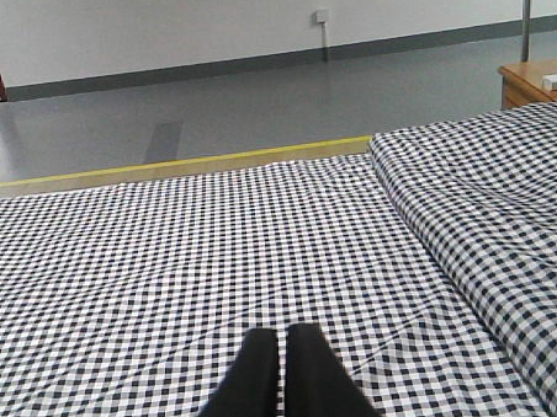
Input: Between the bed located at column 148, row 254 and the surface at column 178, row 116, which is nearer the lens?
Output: bed located at column 148, row 254
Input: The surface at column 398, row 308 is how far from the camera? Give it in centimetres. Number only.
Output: 89.5
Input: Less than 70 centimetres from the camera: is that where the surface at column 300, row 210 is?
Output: nope
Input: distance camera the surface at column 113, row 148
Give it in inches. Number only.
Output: 135.6
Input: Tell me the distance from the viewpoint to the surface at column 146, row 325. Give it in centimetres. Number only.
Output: 94.2
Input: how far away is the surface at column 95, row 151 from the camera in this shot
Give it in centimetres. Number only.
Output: 341.2
